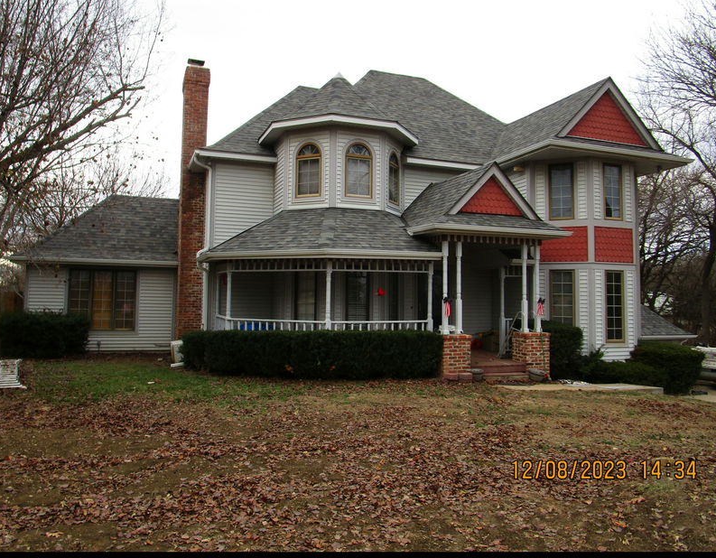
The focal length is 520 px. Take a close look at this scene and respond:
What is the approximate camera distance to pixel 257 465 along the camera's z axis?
6.14 metres

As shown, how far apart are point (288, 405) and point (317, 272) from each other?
17.9 ft

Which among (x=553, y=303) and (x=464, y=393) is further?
(x=553, y=303)

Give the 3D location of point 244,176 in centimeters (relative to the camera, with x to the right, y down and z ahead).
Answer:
(-337, -304, 1525)

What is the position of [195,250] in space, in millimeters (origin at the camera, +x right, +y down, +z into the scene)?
(-4957, -874, 15724)

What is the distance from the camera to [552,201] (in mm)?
15206

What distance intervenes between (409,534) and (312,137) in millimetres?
11634

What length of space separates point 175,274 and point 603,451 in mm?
14434

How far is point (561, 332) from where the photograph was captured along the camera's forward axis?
13.8 metres

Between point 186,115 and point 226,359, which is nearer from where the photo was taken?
point 226,359

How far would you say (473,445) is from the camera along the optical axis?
7.04m

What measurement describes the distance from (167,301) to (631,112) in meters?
15.8

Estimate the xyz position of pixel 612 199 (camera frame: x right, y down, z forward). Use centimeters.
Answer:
(743, -231, 1507)

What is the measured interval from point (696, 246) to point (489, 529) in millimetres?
27480

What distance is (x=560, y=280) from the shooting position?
15.1 meters

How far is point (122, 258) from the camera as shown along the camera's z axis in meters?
16.5

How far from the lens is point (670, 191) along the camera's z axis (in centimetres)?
2752

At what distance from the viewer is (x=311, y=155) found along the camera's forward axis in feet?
47.1

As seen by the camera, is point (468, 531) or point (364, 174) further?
point (364, 174)

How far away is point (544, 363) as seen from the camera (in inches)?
521

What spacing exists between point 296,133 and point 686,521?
1244 centimetres

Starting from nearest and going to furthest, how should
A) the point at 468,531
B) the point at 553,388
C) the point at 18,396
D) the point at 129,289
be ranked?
the point at 468,531 < the point at 18,396 < the point at 553,388 < the point at 129,289

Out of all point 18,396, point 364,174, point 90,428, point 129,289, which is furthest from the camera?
point 129,289
